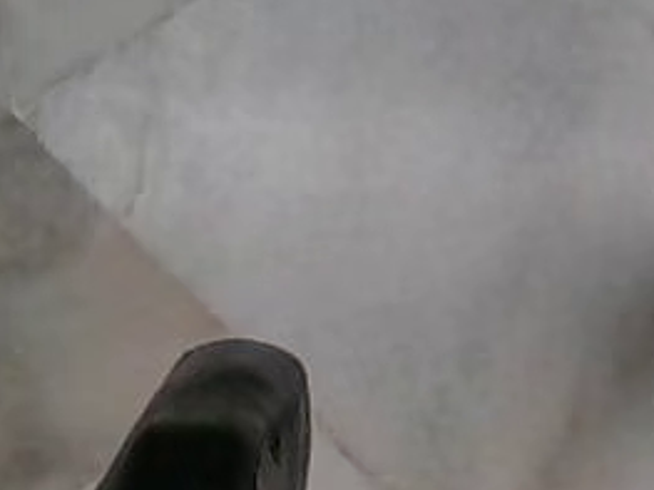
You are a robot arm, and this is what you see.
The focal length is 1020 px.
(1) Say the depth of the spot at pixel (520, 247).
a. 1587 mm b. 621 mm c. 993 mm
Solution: b
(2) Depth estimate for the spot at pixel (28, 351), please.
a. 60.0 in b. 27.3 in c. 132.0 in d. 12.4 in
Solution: b
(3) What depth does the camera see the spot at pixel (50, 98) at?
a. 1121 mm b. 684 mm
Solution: b
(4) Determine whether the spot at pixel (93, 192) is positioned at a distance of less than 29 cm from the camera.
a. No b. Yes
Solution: a
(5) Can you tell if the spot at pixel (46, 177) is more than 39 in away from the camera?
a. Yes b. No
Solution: b
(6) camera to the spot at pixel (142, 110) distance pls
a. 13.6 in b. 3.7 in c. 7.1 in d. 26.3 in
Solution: d
